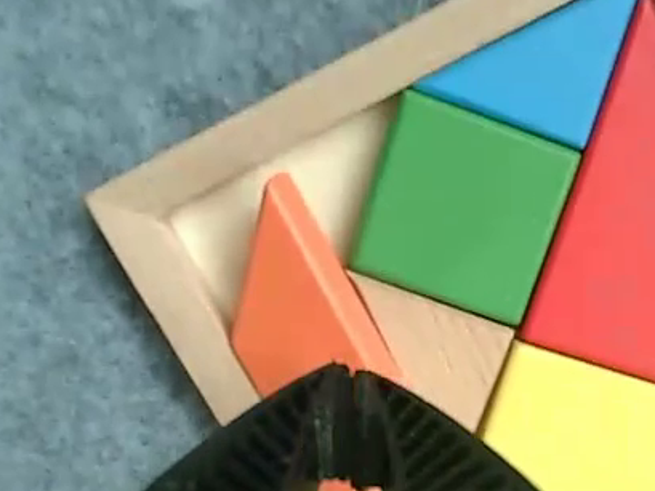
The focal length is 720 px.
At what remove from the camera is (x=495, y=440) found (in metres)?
0.140

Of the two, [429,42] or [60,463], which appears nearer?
[429,42]

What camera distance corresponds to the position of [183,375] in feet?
0.488

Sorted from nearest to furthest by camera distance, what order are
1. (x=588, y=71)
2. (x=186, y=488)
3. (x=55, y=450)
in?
(x=186, y=488)
(x=588, y=71)
(x=55, y=450)

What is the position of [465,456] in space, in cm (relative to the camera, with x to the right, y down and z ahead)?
(1.9, 3.0, 10.0)

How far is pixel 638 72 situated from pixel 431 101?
0.039 meters

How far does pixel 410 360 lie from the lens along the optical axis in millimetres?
139

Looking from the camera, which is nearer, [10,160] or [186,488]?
[186,488]

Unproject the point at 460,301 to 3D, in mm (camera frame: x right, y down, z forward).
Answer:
(25, 11, 136)

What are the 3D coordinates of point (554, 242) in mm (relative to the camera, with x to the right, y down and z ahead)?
(43, -1, 134)

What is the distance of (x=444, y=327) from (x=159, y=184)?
5.9 cm

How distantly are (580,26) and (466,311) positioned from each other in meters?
0.057

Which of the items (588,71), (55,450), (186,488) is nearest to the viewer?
(186,488)

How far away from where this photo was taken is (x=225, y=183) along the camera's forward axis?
13.6 centimetres

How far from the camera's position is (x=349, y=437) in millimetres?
115

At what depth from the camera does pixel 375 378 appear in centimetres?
12.1

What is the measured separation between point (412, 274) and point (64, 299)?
6.8cm

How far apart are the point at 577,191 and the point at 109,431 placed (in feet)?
0.341

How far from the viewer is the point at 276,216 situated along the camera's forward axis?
0.434 ft

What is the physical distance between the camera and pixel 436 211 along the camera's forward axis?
134mm

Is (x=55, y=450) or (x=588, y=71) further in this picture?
(x=55, y=450)

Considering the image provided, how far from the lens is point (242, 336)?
140mm
